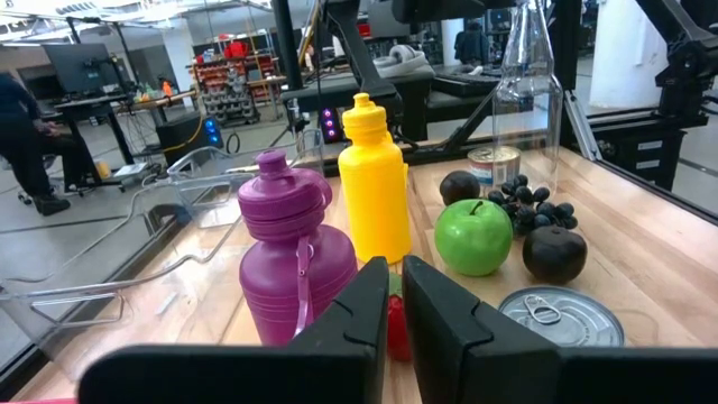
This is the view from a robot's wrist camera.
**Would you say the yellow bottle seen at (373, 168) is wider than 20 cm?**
No

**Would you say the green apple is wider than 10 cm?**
No

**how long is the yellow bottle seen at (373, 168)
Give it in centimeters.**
19.3 cm

